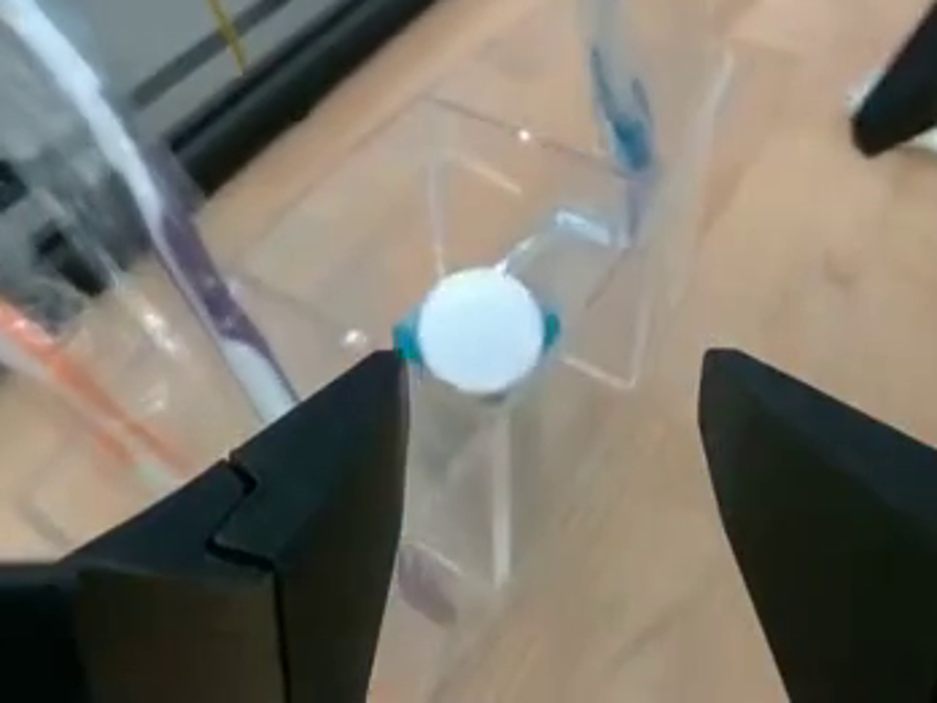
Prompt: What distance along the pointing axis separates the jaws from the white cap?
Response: 1.7 inches

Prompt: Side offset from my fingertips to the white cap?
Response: 0.4 inches left

